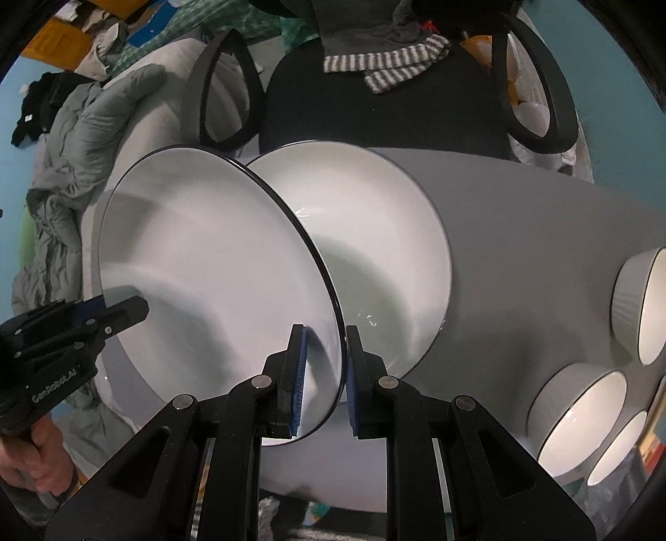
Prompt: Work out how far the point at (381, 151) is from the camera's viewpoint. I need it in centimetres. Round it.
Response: 18 cm.

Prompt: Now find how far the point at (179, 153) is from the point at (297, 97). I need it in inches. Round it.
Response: 17 in.

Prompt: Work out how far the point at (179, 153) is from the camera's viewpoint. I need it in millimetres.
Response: 96 mm.

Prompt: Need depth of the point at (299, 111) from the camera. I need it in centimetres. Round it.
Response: 42 cm.

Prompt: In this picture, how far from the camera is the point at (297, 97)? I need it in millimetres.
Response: 417 mm.

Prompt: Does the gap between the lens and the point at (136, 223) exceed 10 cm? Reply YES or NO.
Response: YES.

